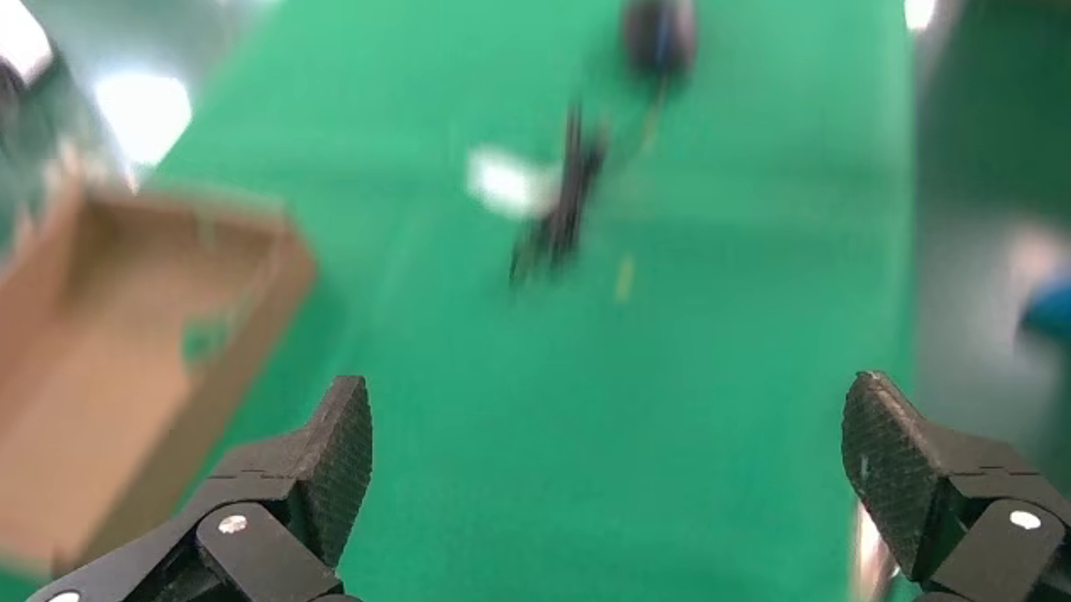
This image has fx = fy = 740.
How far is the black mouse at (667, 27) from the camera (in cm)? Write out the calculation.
Actual size ≈ 5.6 cm
Opposite edges: (623, 27), (696, 27)
Size in pixels = 696 − 623 = 73 px
Distance from the camera = focal length × actual size / size in pixels = 740 × 5.6 / 73 = 56.8 cm
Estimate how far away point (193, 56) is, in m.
2.180
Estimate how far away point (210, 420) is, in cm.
43.5
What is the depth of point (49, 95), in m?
2.138
